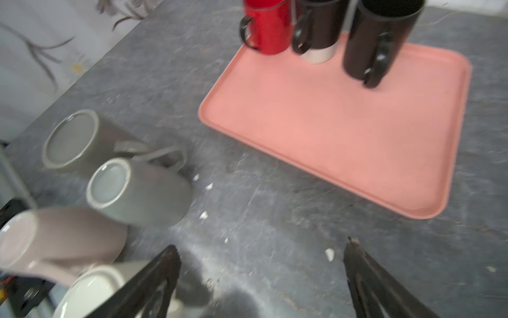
(1) Which half of the photo could you skip when looking for the white ceramic mug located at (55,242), left or right?
Solution: right
(2) In the camera's view, would moving the gripper a little to the right bring it sideways nearer to the white ceramic mug?
Solution: no
